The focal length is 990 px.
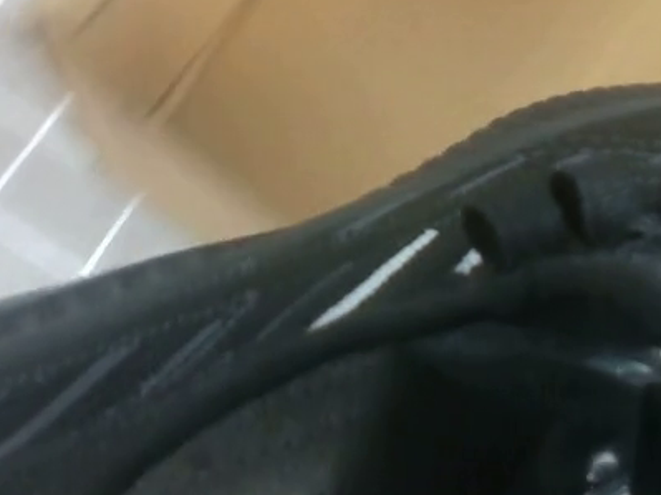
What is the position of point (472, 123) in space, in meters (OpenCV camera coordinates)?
(0.060, -0.052, 0.418)

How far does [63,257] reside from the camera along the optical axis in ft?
1.31

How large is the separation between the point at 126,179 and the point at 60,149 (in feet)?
0.10

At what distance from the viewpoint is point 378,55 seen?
0.42 m

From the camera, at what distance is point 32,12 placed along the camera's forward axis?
0.42 meters

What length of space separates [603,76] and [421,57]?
7.8 cm

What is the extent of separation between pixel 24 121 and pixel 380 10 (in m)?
0.16

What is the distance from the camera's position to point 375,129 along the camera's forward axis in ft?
1.37

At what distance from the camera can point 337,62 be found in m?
0.42

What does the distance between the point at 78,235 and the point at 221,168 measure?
2.49 inches

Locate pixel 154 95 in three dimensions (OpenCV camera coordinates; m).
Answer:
(-0.072, -0.063, 0.412)

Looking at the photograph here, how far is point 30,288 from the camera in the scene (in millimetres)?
396

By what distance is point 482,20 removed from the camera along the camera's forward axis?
0.43 meters

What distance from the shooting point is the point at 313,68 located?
0.42 metres
